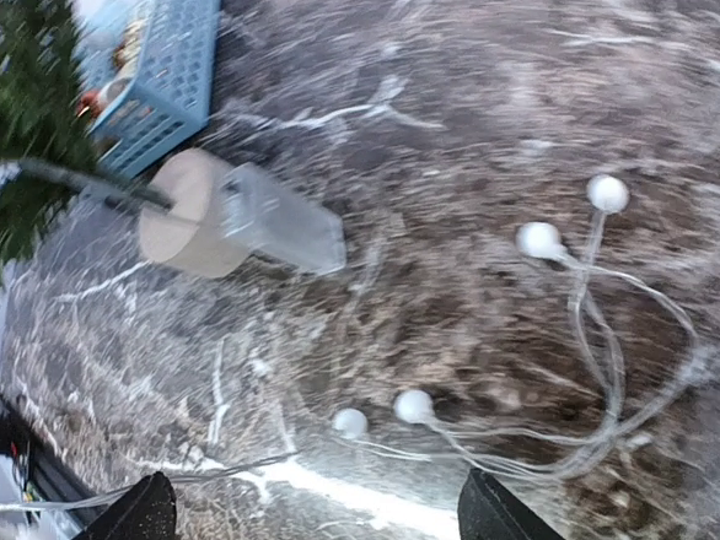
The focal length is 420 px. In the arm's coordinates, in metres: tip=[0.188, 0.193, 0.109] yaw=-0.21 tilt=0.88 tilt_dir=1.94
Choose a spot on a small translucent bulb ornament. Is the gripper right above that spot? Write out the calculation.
Small translucent bulb ornament: pixel (349, 421)
Spot straight below the gripper: (442, 448)
Gap right in the picture ≈ -0.050 m
Gap up in the picture ≈ 0.013 m
Picture right, in the arm's axes = (cos(yaw), sin(yaw)) = (cos(-0.21), sin(-0.21)) = (0.978, -0.208)
Picture up, in the arm's axes = (-sin(yaw), cos(yaw)) = (0.208, 0.978)
Move = gap right × picture right + gap up × picture up = -0.050 × (0.978, -0.208) + 0.013 × (0.208, 0.978) = (-0.046, 0.023) m
New position = tip + move = (0.188, 0.193) + (-0.046, 0.023) = (0.142, 0.216) m
Length of the move = √((-0.046)² + 0.023²) = 0.051 m
Lined up (within 0.02 m)? 0.051 ≥ 0.02, so no
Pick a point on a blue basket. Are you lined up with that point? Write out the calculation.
Blue basket: pixel (161, 108)
Spot straight below the gripper: (442, 448)
Gap right in the picture ≈ -0.181 m
Gap up in the picture ≈ 0.237 m
Picture right, in the arm's axes = (cos(yaw), sin(yaw)) = (cos(-0.21), sin(-0.21)) = (0.978, -0.208)
Picture up, in the arm's axes = (-sin(yaw), cos(yaw)) = (0.208, 0.978)
Move = gap right × picture right + gap up × picture up = -0.181 × (0.978, -0.208) + 0.237 × (0.208, 0.978) = (-0.128, 0.269) m
New position = tip + move = (0.188, 0.193) + (-0.128, 0.269) = (0.060, 0.462) m
Length of the move = √((-0.128)² + 0.269²) = 0.298 m
Lined up (within 0.02 m)? 0.298 ≥ 0.02, so no
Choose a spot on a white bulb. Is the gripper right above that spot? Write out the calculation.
White bulb: pixel (610, 195)
Spot straight below the gripper: (442, 448)
Gap right in the picture ≈ 0.090 m
Gap up in the picture ≈ 0.105 m
Picture right, in the arm's axes = (cos(yaw), sin(yaw)) = (cos(-0.21), sin(-0.21)) = (0.978, -0.208)
Picture up, in the arm's axes = (-sin(yaw), cos(yaw)) = (0.208, 0.978)
Move = gap right × picture right + gap up × picture up = 0.090 × (0.978, -0.208) + 0.105 × (0.208, 0.978) = (0.110, 0.084) m
New position = tip + move = (0.188, 0.193) + (0.110, 0.084) = (0.298, 0.277) m
Length of the move = √(0.110² + 0.084²) = 0.138 m
Lined up (within 0.02 m)? 0.138 ≥ 0.02, so no
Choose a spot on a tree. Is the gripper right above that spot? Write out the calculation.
Tree: pixel (5, 63)
Spot straight below the gripper: (442, 448)
Gap right in the picture ≈ -0.102 m
Gap up in the picture ≈ 0.148 m
Picture right, in the arm's axes = (cos(yaw), sin(yaw)) = (cos(-0.21), sin(-0.21)) = (0.978, -0.208)
Picture up, in the arm's axes = (-sin(yaw), cos(yaw)) = (0.208, 0.978)
Move = gap right × picture right + gap up × picture up = -0.102 × (0.978, -0.208) + 0.148 × (0.208, 0.978) = (-0.069, 0.166) m
New position = tip + move = (0.188, 0.193) + (-0.069, 0.166) = (0.119, 0.359) m
Length of the move = √((-0.069)² + 0.166²) = 0.180 m
Lined up (within 0.02 m)? 0.180 ≥ 0.02, so no
